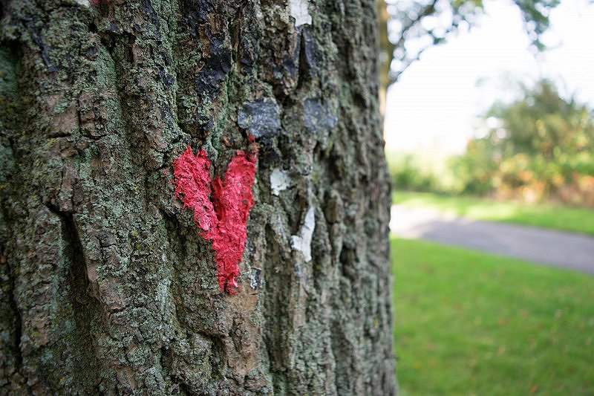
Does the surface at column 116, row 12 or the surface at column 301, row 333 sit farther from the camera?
the surface at column 301, row 333

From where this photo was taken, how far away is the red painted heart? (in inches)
14.7 inches

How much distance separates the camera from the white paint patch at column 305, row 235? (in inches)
16.1 inches

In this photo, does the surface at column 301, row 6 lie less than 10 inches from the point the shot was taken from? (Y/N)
N

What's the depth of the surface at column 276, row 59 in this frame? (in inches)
15.2 inches

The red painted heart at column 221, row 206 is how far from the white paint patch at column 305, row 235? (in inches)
2.9 inches

